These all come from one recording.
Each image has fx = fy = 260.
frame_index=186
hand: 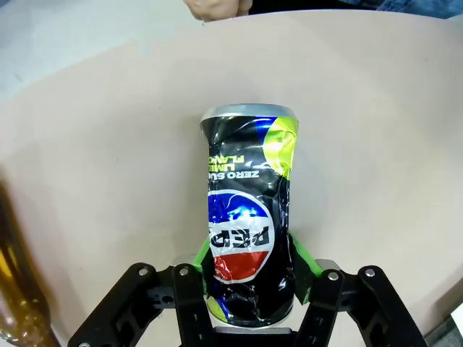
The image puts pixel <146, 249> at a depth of sixteen centimetres.
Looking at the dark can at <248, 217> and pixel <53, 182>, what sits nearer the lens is the dark can at <248, 217>.
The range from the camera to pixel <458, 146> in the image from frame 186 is nineteen centimetres.
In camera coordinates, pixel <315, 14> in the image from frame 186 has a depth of sixteen centimetres.
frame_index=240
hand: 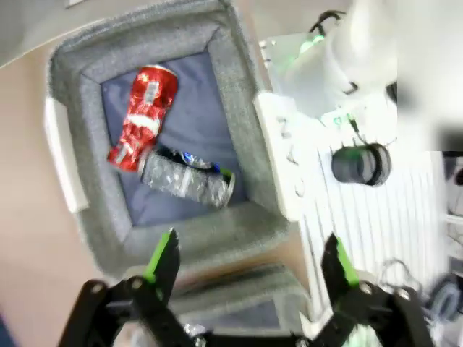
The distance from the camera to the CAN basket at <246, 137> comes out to thirty-three centimetres.
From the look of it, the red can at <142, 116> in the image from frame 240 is thirty centimetres from the camera.
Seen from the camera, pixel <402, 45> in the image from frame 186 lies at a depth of seventeen centimetres.
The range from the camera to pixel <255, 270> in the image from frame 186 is twelve centimetres.
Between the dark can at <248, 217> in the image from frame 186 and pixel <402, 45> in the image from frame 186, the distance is twenty centimetres.
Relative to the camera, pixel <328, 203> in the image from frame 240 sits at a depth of fifty-two centimetres.
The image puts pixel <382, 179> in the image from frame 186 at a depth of eighteen centimetres.
